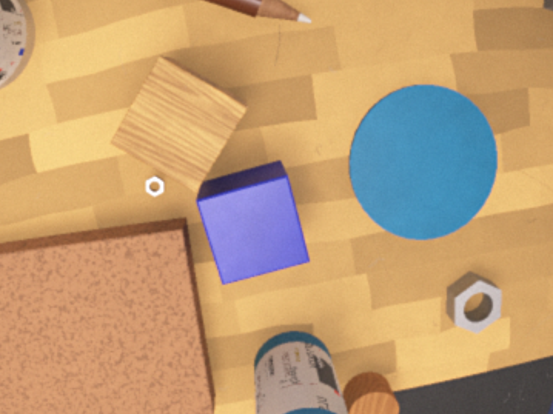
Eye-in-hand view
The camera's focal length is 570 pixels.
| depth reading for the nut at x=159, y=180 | 0.316 meters |
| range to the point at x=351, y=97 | 0.317 meters |
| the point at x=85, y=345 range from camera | 0.315 meters |
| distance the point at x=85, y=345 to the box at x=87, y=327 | 0.013 meters |
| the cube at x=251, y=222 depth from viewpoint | 0.282 meters |
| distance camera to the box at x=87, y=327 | 0.312 meters |
